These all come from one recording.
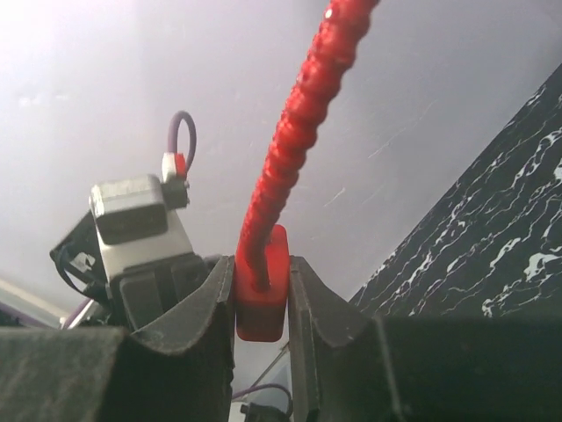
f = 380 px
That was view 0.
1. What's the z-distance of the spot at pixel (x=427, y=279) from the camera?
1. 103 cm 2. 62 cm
2
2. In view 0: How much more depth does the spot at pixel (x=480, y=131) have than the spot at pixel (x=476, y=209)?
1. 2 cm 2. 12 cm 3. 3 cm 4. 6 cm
2
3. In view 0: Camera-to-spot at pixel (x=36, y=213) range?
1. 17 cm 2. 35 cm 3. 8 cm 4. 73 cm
4
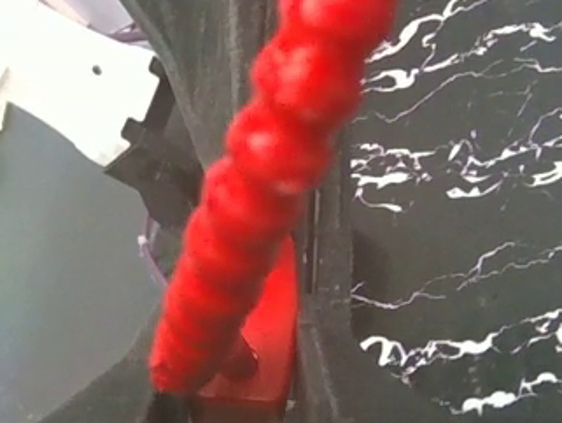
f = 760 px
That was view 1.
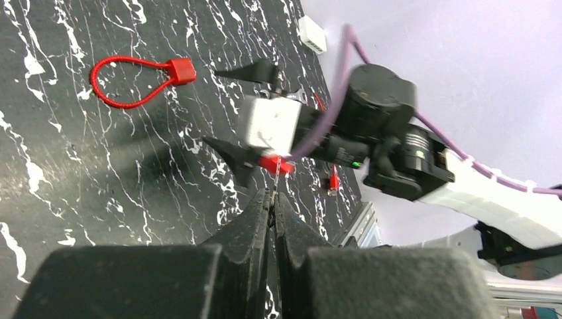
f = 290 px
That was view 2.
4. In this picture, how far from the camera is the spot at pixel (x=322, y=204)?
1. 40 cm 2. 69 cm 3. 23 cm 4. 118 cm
2
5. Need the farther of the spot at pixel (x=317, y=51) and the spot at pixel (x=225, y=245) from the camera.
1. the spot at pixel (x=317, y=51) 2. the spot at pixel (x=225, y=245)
1
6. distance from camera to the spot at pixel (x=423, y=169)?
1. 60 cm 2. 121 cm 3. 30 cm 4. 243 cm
3
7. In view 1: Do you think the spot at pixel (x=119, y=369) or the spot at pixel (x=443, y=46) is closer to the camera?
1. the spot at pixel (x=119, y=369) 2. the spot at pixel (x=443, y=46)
1
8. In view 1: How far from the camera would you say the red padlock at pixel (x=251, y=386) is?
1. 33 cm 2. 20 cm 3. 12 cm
3
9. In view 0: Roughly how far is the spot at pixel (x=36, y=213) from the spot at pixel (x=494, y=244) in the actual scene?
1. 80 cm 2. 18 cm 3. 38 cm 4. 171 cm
1
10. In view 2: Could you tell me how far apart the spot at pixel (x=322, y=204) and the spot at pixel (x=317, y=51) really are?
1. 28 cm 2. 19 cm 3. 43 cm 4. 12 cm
3
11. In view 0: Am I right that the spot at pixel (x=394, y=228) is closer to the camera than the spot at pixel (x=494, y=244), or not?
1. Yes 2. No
2
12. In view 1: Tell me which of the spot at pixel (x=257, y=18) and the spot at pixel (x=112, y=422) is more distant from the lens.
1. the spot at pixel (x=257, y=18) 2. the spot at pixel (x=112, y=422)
1
